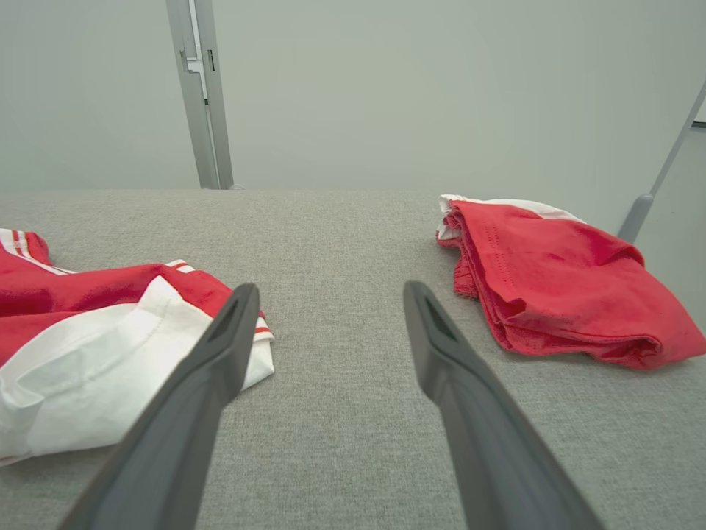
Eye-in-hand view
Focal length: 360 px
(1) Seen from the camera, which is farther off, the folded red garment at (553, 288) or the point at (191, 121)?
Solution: The point at (191, 121)
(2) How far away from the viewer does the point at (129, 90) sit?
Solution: 25.3 in
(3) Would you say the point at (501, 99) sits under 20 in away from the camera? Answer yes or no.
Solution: No
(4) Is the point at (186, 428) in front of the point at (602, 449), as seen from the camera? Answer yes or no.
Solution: Yes
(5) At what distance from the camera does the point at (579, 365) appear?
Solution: 9.9 in
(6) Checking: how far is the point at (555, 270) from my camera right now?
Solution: 10.5 in
